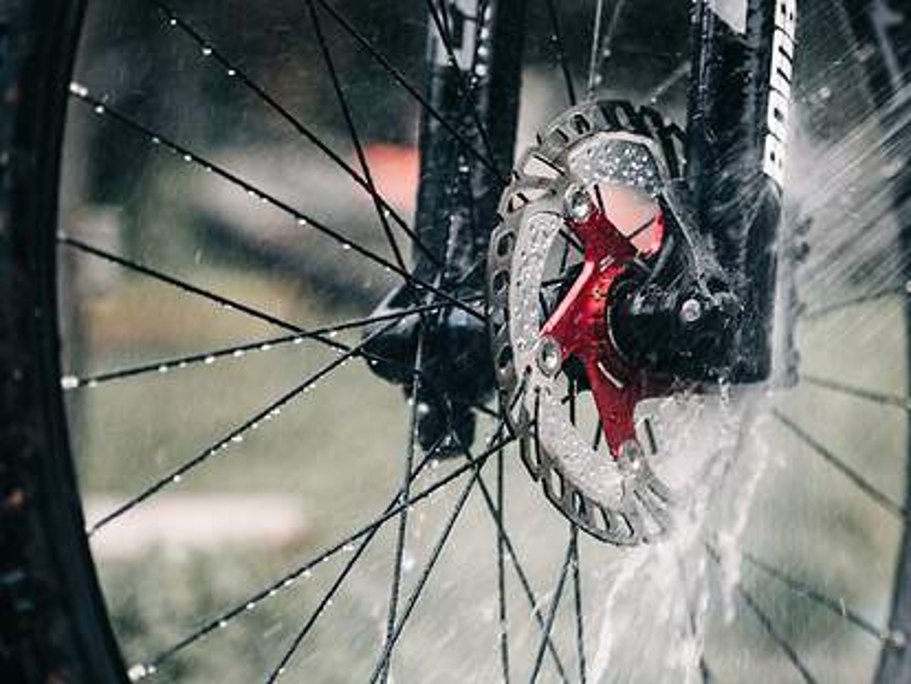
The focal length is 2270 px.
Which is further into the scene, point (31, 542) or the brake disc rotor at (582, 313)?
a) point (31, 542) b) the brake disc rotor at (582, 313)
b)
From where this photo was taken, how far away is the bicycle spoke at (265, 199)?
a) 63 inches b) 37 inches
b)
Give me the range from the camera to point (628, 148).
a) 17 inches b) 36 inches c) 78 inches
b)
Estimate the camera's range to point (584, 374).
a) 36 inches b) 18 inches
a)
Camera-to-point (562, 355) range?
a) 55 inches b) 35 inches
b)
